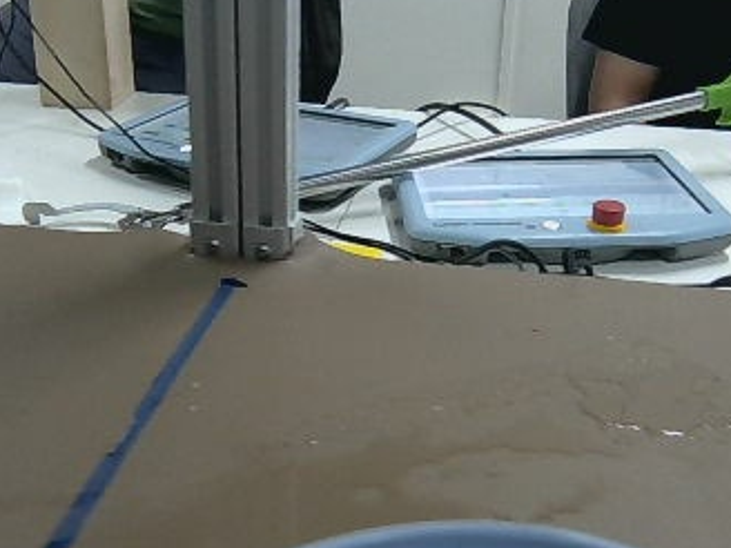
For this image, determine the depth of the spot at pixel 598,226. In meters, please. Depth: 0.899 m.
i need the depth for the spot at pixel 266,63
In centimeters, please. Estimated at 59.5 cm.
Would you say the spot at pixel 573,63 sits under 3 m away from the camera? yes
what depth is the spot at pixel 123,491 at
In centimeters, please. Approximately 43.6 cm.
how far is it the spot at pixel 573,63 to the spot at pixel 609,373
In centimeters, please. ~114.1 cm
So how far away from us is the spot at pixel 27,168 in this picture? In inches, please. Around 43.6 in.
